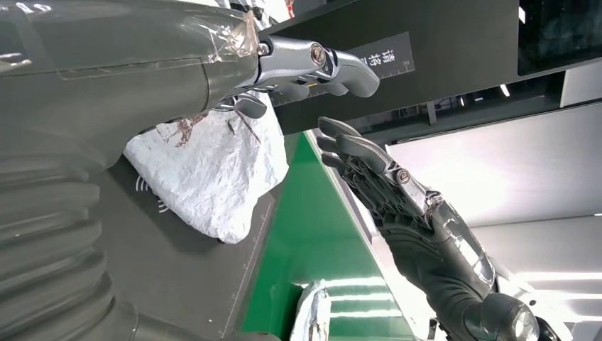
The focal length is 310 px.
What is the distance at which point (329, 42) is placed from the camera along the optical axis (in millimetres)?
319
